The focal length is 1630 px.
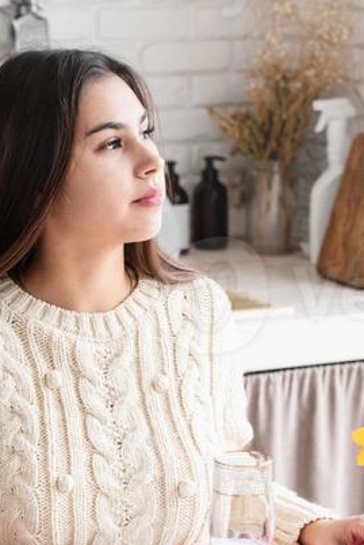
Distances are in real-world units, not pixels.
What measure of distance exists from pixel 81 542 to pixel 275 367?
1212 millimetres

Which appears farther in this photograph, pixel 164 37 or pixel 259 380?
pixel 164 37

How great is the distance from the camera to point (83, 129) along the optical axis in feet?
6.32

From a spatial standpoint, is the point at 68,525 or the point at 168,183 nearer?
the point at 68,525

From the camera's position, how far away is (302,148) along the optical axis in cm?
371

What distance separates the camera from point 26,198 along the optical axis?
1.92m

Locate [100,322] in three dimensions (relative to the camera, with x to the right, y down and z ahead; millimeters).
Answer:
(-97, 60, 1938)

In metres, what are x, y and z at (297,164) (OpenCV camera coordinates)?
(0.26, -0.25, 3.74)

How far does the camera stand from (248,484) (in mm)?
1401

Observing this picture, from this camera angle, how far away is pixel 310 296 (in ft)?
10.6

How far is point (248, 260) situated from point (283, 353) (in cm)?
56

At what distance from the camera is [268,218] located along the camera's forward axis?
3.59 metres

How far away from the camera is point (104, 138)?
193 cm

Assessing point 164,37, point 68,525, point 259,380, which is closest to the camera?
point 68,525

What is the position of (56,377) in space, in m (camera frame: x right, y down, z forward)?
(-0.15, 0.12, 1.87)

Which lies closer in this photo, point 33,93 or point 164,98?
point 33,93

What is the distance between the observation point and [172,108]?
364cm

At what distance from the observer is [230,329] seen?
80.9 inches

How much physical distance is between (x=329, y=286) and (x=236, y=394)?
4.21 ft

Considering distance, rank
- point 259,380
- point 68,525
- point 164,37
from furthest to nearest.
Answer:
point 164,37 > point 259,380 > point 68,525

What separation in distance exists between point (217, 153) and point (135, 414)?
73.2 inches

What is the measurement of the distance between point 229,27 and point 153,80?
0.72 ft

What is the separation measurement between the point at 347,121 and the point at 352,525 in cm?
181
